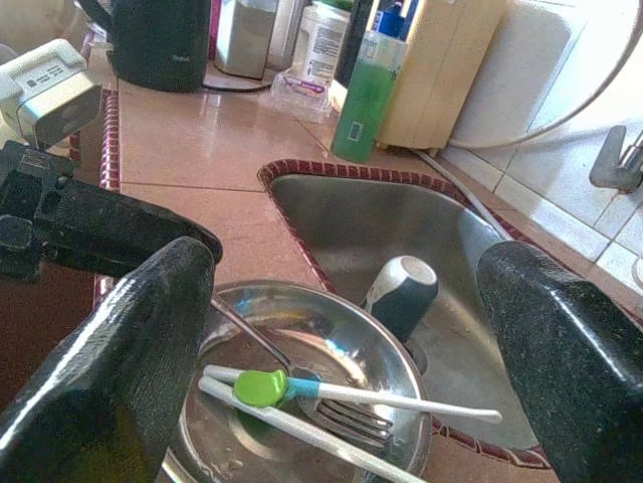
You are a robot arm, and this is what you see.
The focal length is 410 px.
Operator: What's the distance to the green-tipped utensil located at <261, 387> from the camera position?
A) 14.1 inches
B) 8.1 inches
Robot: B
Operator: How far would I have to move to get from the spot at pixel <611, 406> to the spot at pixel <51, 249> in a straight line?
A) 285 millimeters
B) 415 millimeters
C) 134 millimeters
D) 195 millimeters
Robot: D
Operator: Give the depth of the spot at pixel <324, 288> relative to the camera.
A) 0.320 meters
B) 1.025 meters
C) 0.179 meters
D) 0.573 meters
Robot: A
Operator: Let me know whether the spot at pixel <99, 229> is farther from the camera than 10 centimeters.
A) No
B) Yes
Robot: B
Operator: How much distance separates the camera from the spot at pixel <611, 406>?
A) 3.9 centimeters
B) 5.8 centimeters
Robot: B
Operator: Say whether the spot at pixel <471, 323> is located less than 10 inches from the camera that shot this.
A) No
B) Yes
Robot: A
